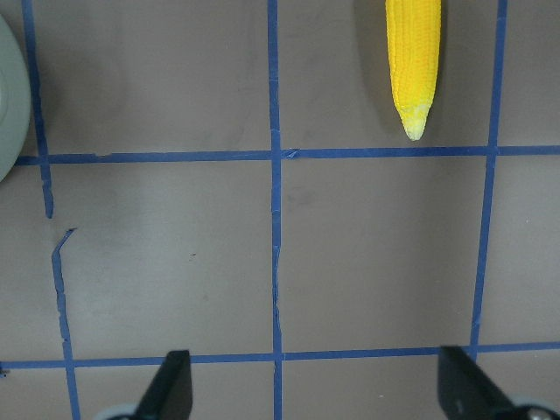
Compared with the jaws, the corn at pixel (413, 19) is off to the right.
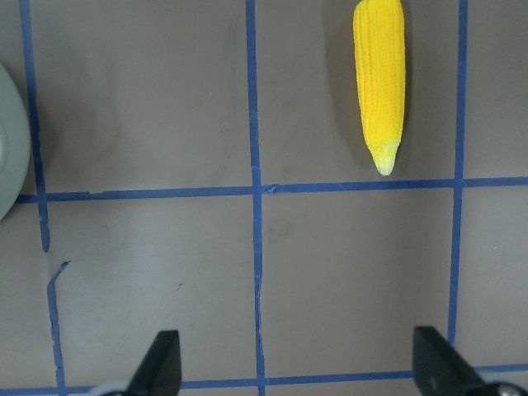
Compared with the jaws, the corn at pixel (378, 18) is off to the right.
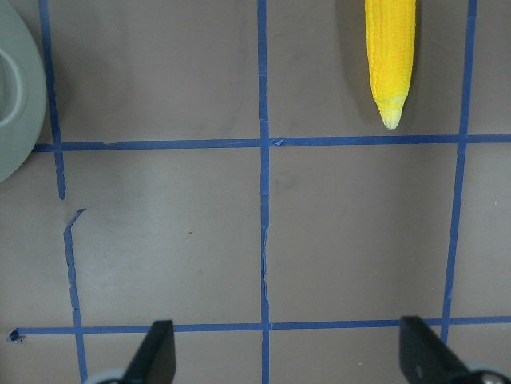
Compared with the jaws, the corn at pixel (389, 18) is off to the right.
